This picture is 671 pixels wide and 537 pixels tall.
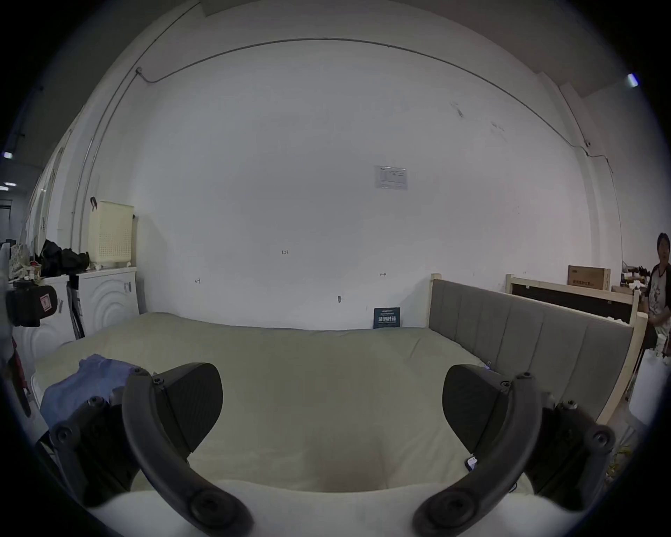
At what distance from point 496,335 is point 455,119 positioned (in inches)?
68.40

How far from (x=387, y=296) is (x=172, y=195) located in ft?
5.735

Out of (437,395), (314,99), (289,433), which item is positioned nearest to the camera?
(289,433)

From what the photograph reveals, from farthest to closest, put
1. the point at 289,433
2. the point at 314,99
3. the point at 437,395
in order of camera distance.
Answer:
the point at 314,99
the point at 437,395
the point at 289,433

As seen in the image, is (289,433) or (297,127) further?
(297,127)

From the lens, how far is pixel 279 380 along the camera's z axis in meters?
0.612

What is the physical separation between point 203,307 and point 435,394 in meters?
1.414

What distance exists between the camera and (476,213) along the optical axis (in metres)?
1.245

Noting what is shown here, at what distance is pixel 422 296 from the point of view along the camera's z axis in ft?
4.084

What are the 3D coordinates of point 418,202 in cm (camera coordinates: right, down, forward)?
(55.8, -44.8, 121.6)

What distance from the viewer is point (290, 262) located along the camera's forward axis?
46.82 inches

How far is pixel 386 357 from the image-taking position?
789 mm

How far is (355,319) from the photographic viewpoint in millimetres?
1226

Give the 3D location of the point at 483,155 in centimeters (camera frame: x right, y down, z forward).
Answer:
(128.6, -98.3, 122.3)

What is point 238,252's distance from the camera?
3.834 feet

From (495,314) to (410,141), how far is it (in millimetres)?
1259

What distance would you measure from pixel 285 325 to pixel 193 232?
3.007 feet

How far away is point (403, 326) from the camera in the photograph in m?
1.242

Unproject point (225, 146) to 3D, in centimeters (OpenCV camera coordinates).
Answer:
(-79.4, -88.5, 111.9)

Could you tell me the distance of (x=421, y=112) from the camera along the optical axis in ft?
3.869

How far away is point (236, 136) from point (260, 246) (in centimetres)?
86.6

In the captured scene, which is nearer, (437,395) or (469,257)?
(437,395)

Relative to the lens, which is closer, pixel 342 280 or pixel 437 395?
pixel 437 395
